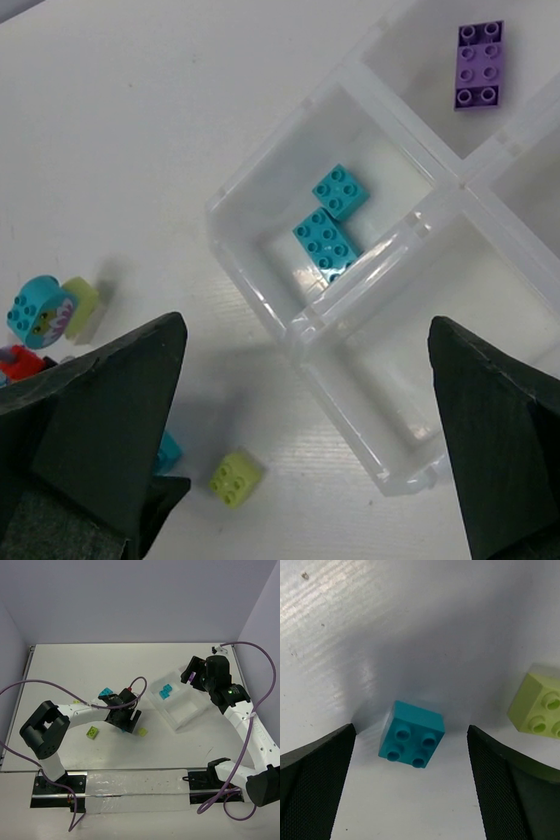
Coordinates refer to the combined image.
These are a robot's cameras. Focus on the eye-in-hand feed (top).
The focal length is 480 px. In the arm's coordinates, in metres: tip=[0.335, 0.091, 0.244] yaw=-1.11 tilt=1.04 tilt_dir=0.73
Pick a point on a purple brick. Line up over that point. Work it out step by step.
Purple brick: at (480, 64)
Where the gripper would land: (440, 322)
Error right in the image ≈ 0.037 m
Error up in the image ≈ 0.180 m
Image right, in the arm's axes = (cos(yaw), sin(yaw)) = (cos(-1.11), sin(-1.11)) = (0.445, -0.896)
Image up, in the arm's axes = (-sin(yaw), cos(yaw)) = (0.896, 0.445)
Move = error right × image right + error up × image up = 0.037 × (0.445, -0.896) + 0.180 × (0.896, 0.445) = (0.178, 0.047) m
Target = tip + move = (0.335, 0.091) + (0.178, 0.047) = (0.513, 0.138) m
Length of the move = √(0.178² + 0.047²) = 0.184 m
Lined up already (within 0.02 m)? 0.184 ≥ 0.02, so no
